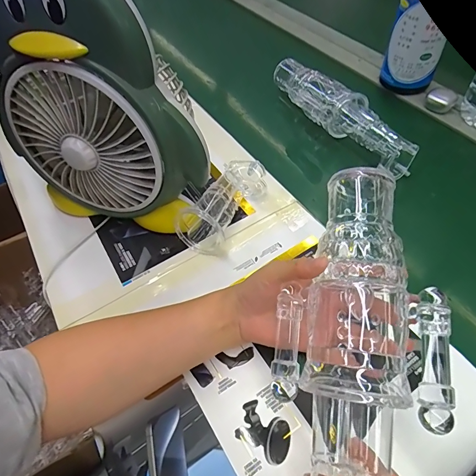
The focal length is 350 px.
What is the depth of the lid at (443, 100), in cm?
58.3
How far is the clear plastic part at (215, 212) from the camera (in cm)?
45.1
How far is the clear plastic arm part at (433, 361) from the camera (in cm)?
25.1
